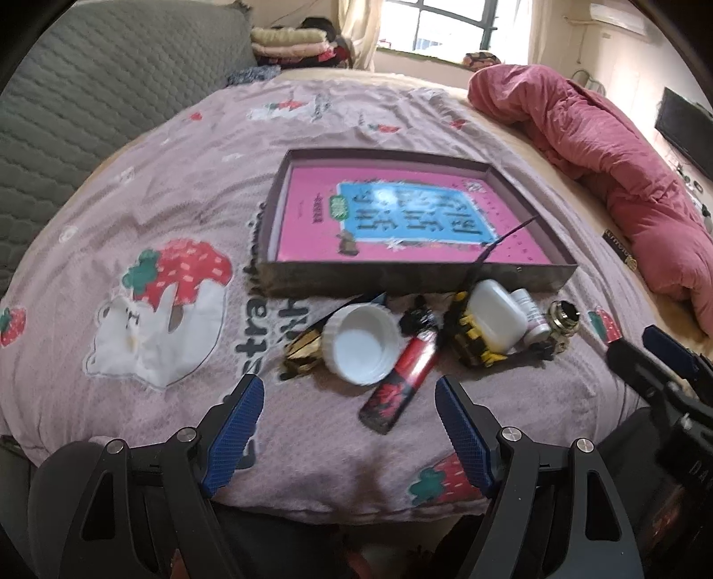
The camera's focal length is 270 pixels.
distant one of the spot at 180,147, the spot at 397,375: The spot at 180,147.
more distant of the spot at 502,417 / the spot at 421,291: The spot at 421,291.
the spot at 363,305 range from camera: 6.7 inches.
distance from camera to the spot at 142,255: 8.3 inches.
dist the spot at 397,375 to the spot at 318,519: 4.6 inches.
